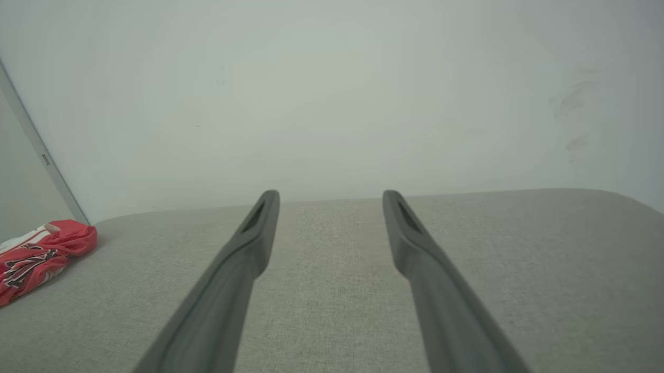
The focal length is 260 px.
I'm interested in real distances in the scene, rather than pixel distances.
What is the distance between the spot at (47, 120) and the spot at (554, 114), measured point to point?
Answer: 1.377 m
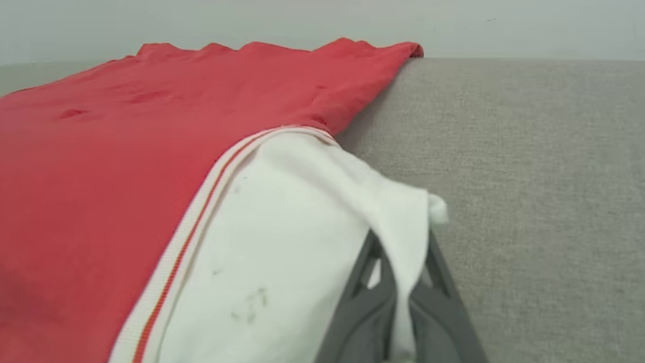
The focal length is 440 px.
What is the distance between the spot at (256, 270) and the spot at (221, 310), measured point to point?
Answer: 0.016 m
